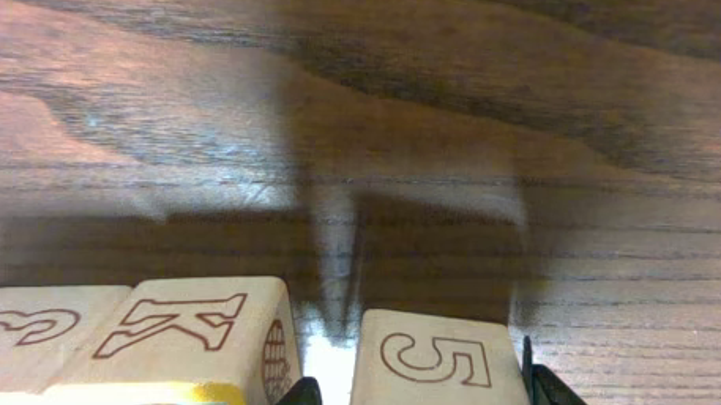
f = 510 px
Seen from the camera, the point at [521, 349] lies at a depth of 10.3 centimetres.
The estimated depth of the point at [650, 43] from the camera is 8.0 centimetres.
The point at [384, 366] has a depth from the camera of 8.7 centimetres.
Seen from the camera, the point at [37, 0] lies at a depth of 8.7 centimetres.
